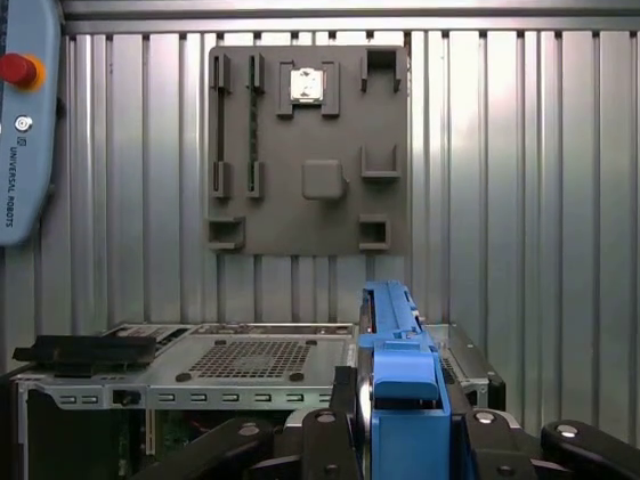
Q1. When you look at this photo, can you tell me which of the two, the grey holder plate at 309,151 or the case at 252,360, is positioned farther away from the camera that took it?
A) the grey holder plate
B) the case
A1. A) the grey holder plate

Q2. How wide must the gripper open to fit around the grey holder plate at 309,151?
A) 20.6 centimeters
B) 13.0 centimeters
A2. A) 20.6 centimeters

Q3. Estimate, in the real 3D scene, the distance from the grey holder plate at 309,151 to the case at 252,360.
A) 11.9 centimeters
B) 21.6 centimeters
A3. B) 21.6 centimeters

